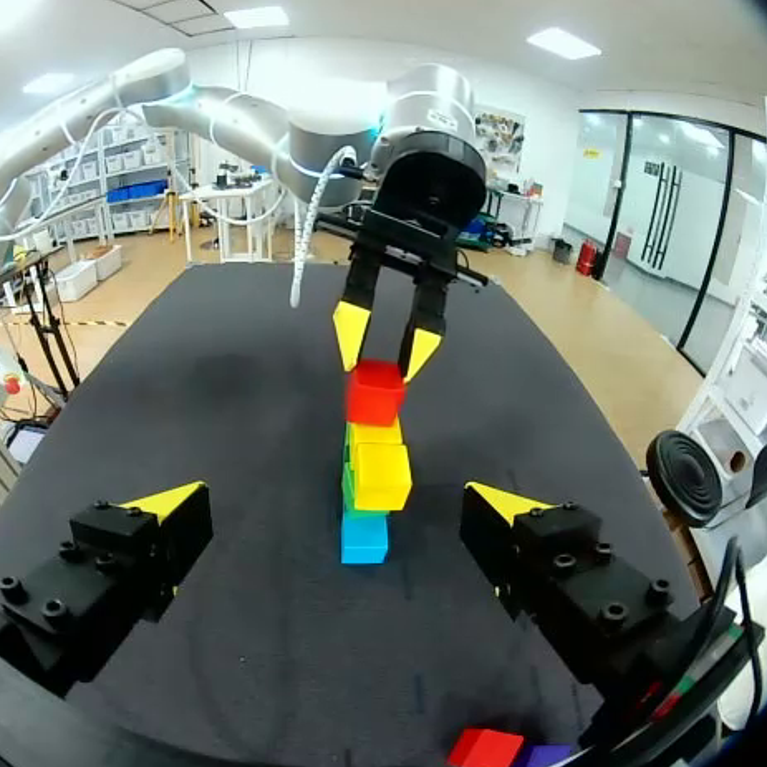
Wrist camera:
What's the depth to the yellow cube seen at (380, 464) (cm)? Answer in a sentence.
The picture puts the yellow cube seen at (380, 464) at a depth of 19.6 centimetres.
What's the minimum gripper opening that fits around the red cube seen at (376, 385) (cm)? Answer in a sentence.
Edge to edge, the red cube seen at (376, 385) spans 3.3 centimetres.
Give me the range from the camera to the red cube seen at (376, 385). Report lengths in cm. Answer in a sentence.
The range from the camera to the red cube seen at (376, 385) is 20.9 centimetres.
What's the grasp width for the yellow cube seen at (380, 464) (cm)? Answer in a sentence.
In reality, the yellow cube seen at (380, 464) is 3.1 centimetres wide.
